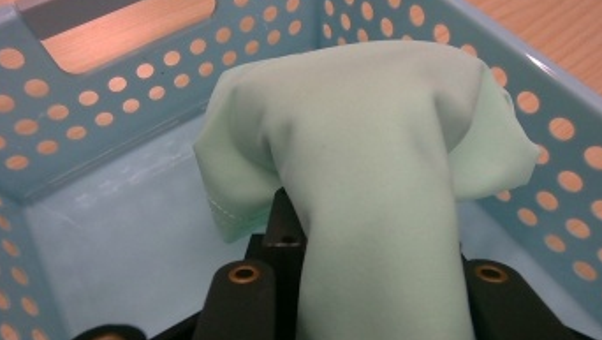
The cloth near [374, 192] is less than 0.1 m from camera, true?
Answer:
yep
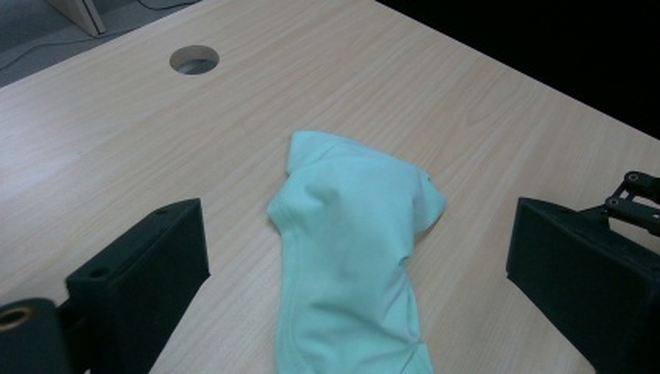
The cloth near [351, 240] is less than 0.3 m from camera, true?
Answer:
yep
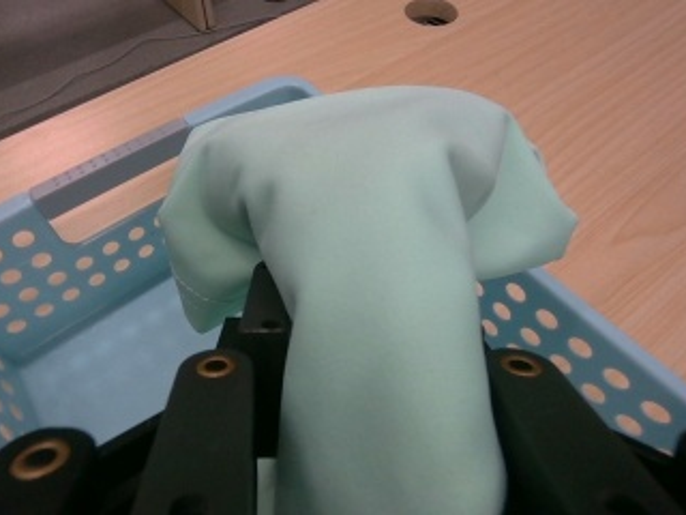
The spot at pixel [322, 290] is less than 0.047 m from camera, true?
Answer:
nope
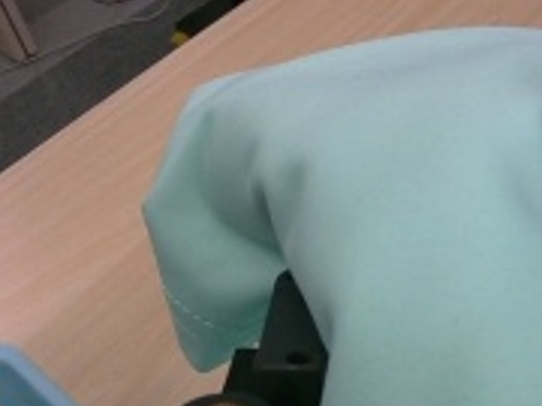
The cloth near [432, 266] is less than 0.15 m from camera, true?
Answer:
yep
